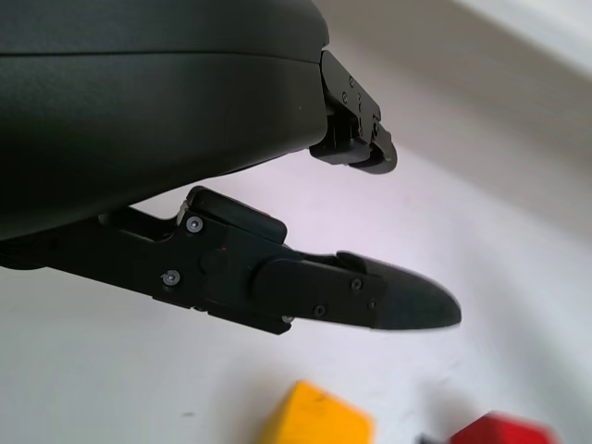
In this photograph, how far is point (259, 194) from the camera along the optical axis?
359 mm

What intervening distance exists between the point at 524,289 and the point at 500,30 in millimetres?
294

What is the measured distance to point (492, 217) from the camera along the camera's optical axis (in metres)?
0.482

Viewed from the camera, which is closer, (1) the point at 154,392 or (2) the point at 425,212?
(1) the point at 154,392

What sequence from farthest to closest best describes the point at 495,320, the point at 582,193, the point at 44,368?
the point at 582,193 → the point at 495,320 → the point at 44,368

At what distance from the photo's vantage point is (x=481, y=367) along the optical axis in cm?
30.9

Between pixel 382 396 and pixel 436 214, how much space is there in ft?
0.826

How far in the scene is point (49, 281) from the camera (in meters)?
0.231

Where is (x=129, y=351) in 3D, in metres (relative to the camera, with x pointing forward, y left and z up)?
(0.220, 0.101, -0.081)

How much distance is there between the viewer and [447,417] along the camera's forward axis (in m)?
0.264

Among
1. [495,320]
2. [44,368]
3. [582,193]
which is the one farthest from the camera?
[582,193]

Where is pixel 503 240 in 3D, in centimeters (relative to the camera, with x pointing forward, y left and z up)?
(45.6, -26.3, -2.8)

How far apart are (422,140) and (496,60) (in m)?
0.133

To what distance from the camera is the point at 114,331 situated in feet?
0.738

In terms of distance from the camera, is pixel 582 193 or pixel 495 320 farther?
pixel 582 193

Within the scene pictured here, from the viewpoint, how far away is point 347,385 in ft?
0.854

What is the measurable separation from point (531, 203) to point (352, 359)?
41.8 centimetres

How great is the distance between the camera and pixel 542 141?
47.8 cm

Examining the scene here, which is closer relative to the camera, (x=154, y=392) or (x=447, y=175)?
(x=154, y=392)

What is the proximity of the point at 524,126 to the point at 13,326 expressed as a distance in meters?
0.565

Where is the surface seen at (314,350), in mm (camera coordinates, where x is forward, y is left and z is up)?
(270, -15, -98)

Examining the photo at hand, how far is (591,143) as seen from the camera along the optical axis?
1.516ft

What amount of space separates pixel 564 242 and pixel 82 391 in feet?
1.933
